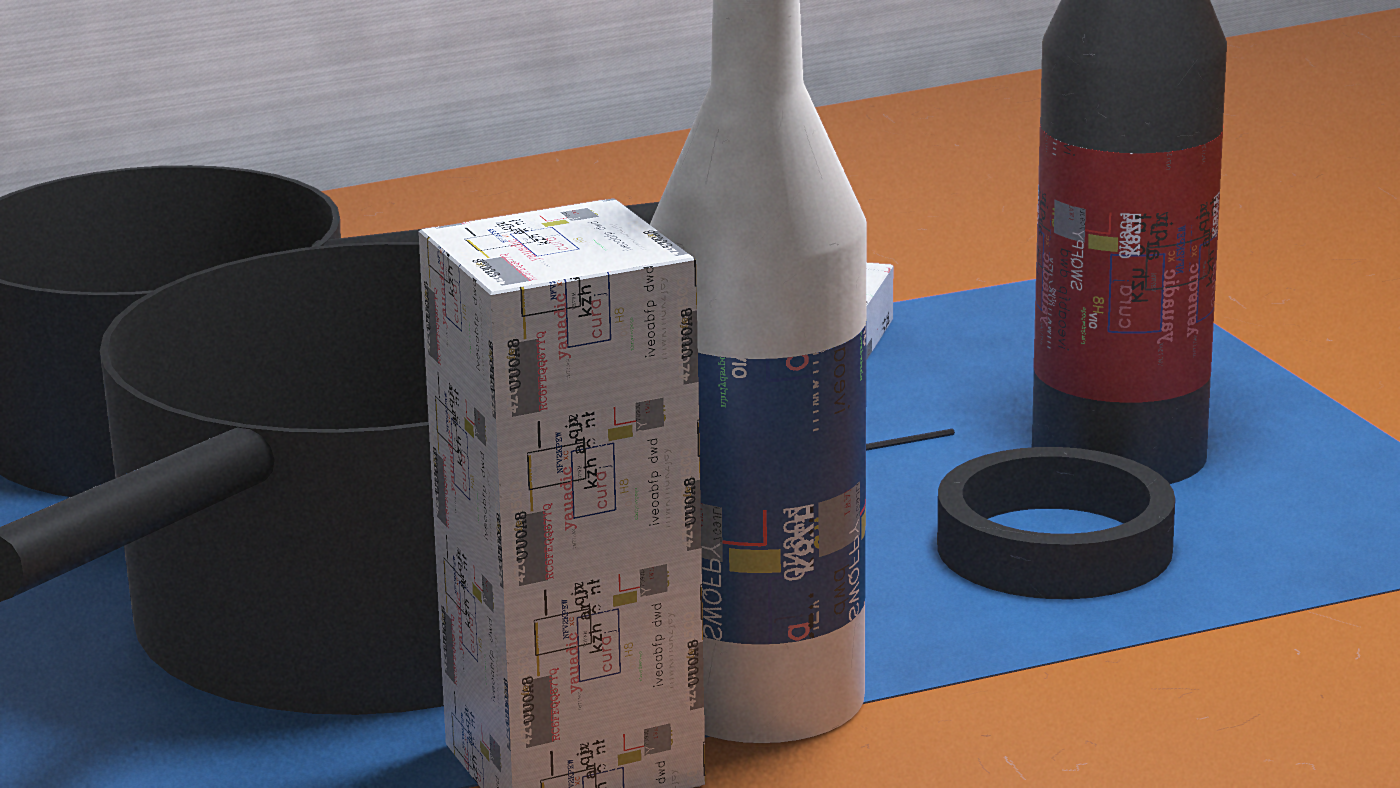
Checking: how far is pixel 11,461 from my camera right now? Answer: Around 1.37 m.
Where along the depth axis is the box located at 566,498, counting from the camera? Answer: Around 1.06 m.
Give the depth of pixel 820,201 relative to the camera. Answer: Around 1.09 m.
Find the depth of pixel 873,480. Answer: Around 1.36 m.
